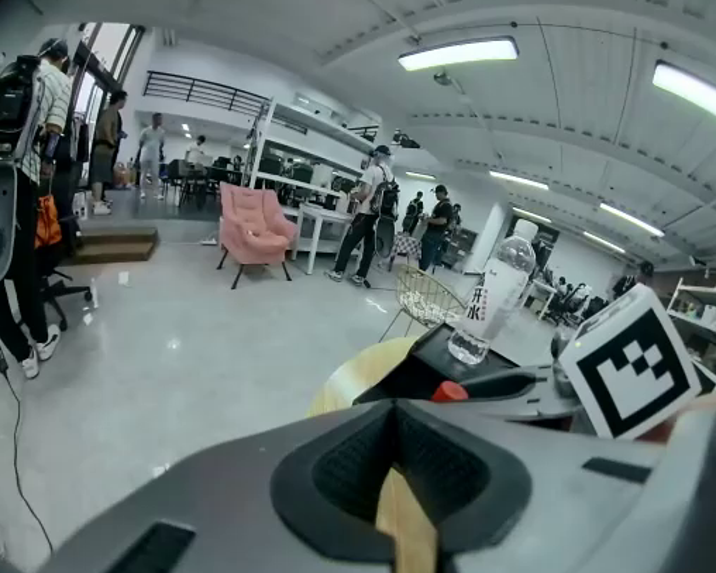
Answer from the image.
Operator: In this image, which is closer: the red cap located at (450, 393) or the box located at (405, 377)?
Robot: The red cap.
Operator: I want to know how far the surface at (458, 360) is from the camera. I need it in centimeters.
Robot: About 30.1cm.
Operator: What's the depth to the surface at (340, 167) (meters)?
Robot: About 2.932m.
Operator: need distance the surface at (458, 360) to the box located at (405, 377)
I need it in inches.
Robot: About 3.6in.
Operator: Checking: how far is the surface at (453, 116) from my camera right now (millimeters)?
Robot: About 2721mm.
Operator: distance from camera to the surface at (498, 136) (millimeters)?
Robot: About 2627mm.
